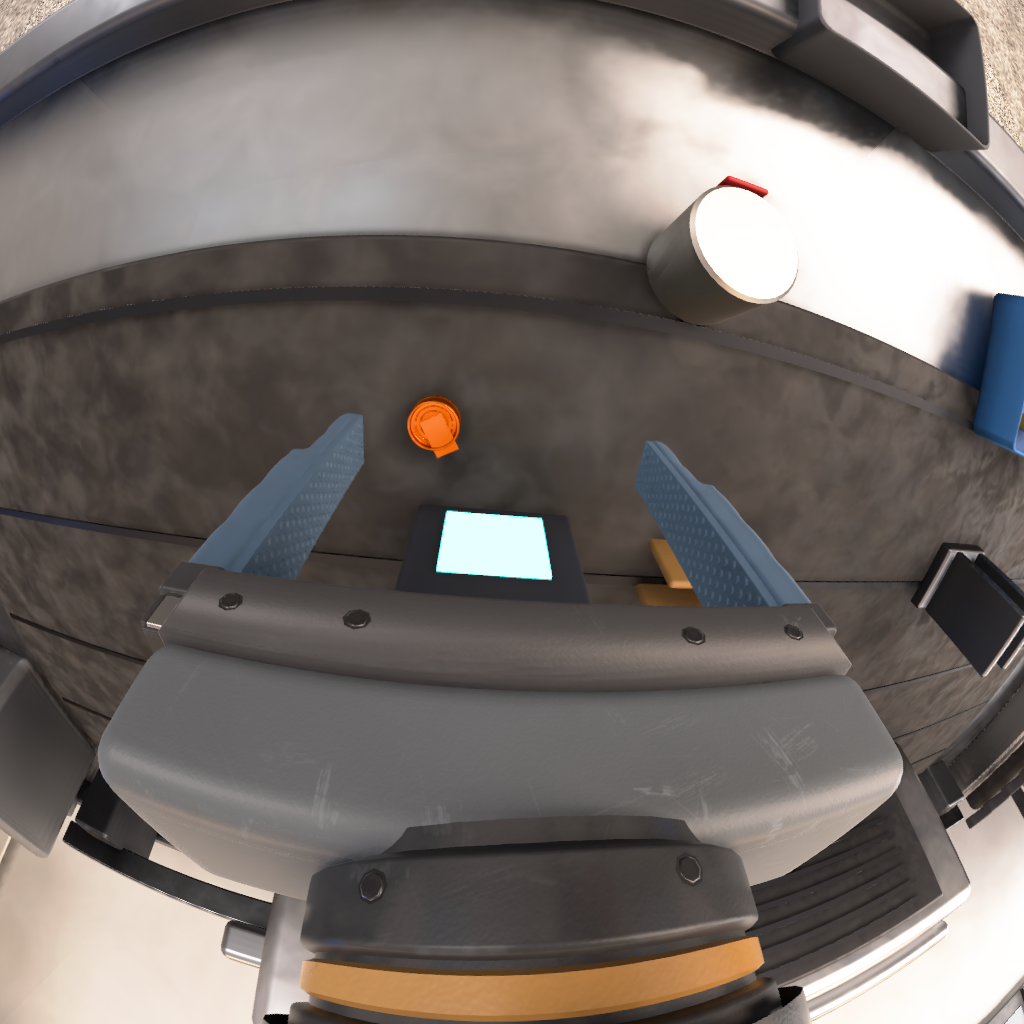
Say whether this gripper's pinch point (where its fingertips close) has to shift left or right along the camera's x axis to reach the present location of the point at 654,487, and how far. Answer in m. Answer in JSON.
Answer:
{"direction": "right", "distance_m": 0.065}

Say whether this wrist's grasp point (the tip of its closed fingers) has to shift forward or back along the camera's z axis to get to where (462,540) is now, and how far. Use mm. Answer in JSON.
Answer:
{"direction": "forward", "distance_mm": 52}

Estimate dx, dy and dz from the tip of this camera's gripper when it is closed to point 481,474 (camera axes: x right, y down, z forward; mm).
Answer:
(-15, 5, 78)

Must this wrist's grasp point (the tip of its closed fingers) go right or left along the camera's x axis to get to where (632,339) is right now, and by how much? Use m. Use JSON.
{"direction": "right", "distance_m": 0.073}

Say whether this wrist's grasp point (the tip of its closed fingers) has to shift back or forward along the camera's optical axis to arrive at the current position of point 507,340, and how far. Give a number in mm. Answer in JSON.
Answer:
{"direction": "forward", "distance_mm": 38}

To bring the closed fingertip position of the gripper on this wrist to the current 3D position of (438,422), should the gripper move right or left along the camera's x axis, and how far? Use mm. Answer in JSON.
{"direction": "left", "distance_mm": 38}

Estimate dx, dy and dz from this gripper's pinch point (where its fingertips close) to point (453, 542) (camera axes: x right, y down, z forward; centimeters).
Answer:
(-2.9, 4.5, 4.9)

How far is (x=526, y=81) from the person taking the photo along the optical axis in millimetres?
175

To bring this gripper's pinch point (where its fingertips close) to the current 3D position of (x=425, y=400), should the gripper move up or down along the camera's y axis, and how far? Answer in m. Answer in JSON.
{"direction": "up", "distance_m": 0.035}

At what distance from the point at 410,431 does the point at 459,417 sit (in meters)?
0.03

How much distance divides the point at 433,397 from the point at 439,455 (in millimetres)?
34

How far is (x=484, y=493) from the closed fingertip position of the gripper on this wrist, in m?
0.09

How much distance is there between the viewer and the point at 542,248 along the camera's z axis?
8.63 inches

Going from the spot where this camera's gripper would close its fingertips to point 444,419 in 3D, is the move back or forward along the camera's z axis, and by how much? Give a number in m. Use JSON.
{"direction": "forward", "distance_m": 0.047}

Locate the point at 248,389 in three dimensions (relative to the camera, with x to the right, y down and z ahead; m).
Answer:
(-0.166, -0.077, 0.249)

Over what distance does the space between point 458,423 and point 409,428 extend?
0.03 metres

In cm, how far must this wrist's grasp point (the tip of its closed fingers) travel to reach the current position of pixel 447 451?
6.5

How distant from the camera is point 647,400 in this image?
26.4 centimetres

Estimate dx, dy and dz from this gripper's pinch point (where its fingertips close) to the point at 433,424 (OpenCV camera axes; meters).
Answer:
(-0.041, -0.021, 0.046)

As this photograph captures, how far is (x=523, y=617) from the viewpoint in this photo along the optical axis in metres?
0.08
